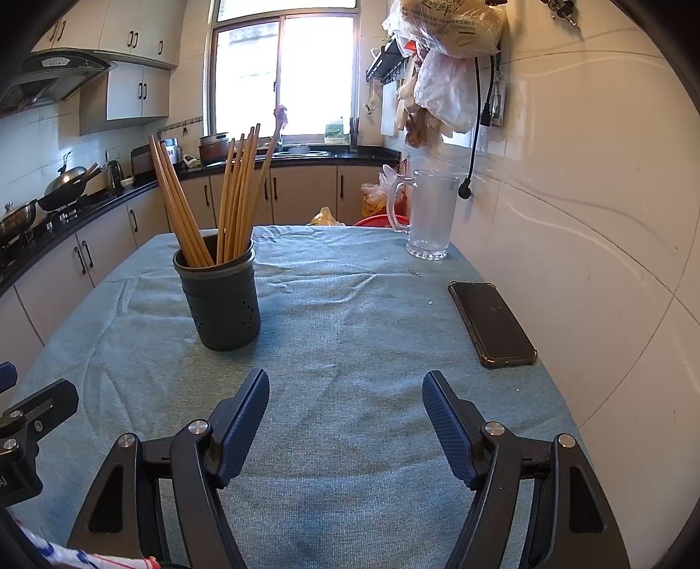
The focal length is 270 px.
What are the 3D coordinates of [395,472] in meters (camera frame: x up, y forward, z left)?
(-0.126, 0.168, -0.037)

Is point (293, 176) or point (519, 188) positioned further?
point (293, 176)

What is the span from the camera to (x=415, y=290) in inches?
14.68

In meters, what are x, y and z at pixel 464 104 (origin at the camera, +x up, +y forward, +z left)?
(0.496, 0.488, -0.301)

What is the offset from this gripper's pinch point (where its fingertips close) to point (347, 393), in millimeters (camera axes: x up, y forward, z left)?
(-45, 101, -1)

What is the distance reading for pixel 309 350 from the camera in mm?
272

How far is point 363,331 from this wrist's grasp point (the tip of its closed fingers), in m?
0.17

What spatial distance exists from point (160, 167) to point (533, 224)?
57.4 cm

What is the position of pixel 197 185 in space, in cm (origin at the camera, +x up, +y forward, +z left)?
(69.1, 130.5, 86.8)

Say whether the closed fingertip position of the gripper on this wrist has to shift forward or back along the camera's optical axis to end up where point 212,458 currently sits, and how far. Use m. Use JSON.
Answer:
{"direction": "back", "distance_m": 0.067}

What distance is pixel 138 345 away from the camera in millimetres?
250

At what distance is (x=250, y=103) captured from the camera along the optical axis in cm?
154.8

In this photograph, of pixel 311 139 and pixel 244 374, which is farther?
pixel 311 139

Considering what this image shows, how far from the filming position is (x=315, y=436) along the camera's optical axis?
0.19 m

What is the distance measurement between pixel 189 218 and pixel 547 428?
0.41m

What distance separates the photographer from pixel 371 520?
0.14 metres

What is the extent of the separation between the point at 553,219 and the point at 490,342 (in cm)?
27.4

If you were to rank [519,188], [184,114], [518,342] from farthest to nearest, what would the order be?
[184,114], [519,188], [518,342]

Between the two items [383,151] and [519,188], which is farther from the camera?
[383,151]

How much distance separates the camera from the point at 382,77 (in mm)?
1238

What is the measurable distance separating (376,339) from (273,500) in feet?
0.64

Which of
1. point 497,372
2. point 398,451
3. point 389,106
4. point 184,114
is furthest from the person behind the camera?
point 184,114

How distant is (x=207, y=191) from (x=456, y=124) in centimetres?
137.5

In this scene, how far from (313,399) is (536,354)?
0.839 ft

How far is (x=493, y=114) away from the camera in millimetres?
426

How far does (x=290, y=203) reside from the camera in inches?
56.31

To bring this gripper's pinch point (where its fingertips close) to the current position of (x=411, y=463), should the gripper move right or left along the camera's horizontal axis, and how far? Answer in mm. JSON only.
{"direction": "right", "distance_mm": 49}
